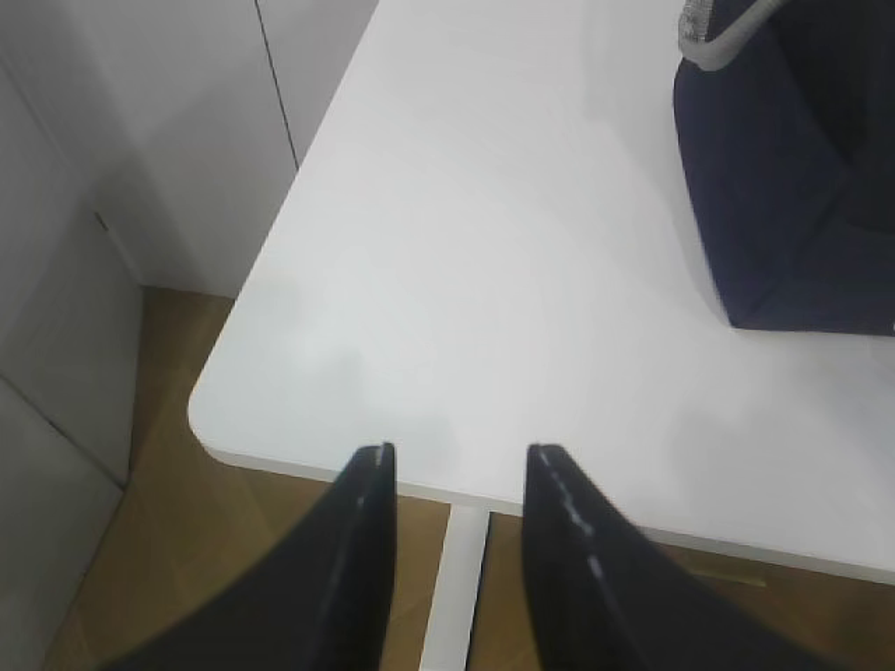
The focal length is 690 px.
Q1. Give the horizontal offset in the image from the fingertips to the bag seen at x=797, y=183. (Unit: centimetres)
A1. right by 15.2

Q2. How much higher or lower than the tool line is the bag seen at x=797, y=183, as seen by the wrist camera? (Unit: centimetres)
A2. up by 1.9

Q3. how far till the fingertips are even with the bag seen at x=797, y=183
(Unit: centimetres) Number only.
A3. 21.2

